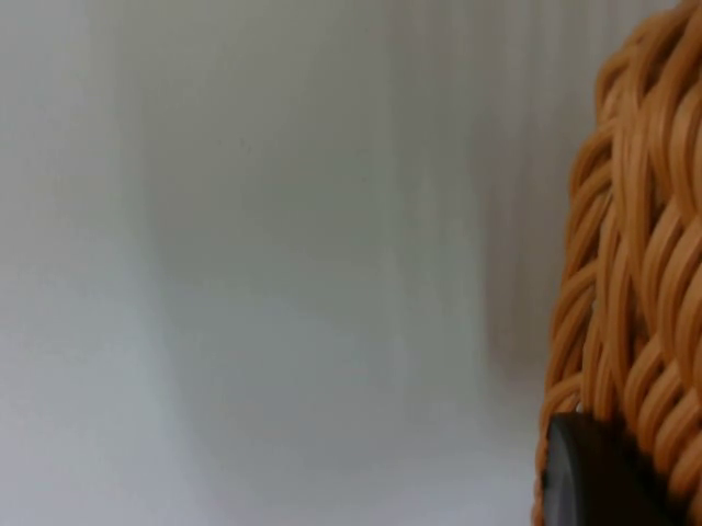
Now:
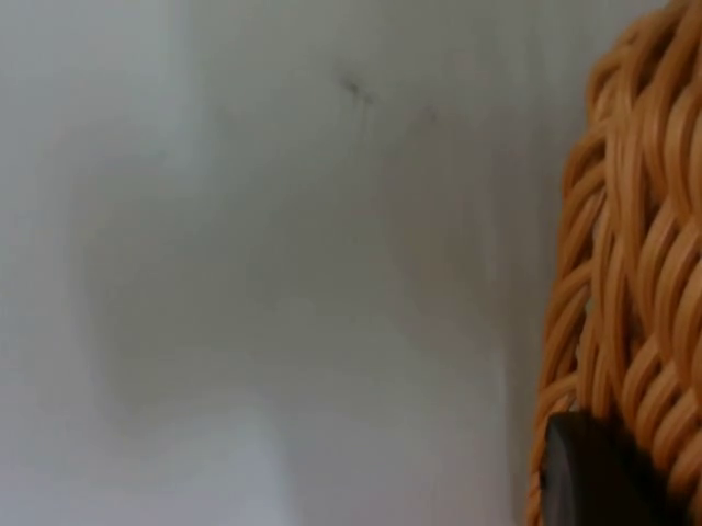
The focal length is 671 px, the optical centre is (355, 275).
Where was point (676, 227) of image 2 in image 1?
moved
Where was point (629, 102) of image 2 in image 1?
moved
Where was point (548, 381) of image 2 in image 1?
moved
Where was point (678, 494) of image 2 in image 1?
on the gripper
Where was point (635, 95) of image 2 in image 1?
moved
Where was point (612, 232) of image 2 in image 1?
moved
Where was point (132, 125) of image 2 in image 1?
out of view
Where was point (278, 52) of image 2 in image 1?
out of view
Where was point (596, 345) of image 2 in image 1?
moved
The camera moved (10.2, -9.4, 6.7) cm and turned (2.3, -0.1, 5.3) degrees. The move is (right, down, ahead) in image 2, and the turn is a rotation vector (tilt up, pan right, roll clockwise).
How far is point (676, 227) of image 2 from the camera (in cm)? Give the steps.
Same point in image 1: it moved, so can't triangulate
Estimated depth: about 10.3 cm
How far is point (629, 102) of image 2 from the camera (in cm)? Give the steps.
Same point in image 1: it moved, so can't triangulate
Estimated depth: about 11.1 cm
